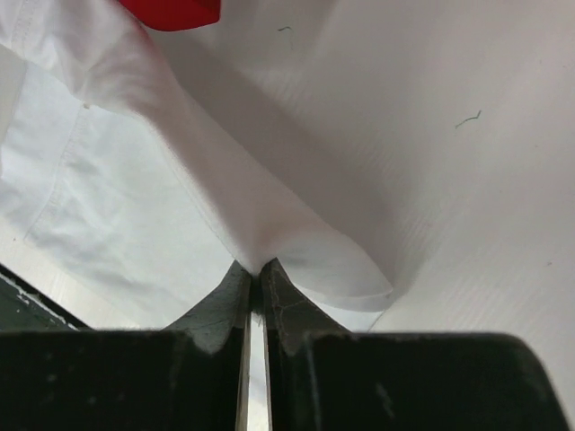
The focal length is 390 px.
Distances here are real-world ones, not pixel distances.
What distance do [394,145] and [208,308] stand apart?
0.208m

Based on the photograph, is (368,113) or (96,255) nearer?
(368,113)

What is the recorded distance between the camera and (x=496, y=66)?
0.806ft

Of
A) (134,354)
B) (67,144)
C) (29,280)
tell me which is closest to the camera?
(134,354)

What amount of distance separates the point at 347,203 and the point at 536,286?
5.24 inches

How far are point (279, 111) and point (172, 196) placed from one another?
107 mm

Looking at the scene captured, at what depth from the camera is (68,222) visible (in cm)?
33.0

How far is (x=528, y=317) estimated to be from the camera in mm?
267

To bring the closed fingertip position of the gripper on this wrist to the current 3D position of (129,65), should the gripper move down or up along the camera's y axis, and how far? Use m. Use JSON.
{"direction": "up", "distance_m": 0.093}

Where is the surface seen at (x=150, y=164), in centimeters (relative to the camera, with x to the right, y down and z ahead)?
(-11.0, -4.1, 30.3)

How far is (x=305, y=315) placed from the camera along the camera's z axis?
8.7 cm

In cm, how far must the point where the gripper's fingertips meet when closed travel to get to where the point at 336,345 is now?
11.6

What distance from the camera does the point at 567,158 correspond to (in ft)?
0.809

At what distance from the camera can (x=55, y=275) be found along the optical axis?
350 millimetres

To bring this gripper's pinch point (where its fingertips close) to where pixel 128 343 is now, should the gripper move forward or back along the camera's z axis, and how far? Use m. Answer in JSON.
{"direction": "back", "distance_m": 0.116}

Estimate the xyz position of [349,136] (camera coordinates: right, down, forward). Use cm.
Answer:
(4.2, -5.4, 27.0)

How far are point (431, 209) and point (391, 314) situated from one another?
0.081 meters

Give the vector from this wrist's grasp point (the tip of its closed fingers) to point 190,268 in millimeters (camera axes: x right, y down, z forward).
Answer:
(-67, 26, 164)

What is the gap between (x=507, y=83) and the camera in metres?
0.246

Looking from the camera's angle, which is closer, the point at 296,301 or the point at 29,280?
the point at 296,301

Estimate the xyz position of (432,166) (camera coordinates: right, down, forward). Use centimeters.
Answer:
(9.5, -3.2, 26.3)

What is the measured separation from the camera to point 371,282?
0.900 feet

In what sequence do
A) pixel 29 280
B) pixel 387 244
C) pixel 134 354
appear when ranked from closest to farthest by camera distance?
1. pixel 134 354
2. pixel 387 244
3. pixel 29 280

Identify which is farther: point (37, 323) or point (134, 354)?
point (37, 323)

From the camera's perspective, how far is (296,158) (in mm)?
280

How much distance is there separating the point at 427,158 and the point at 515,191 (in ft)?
0.189
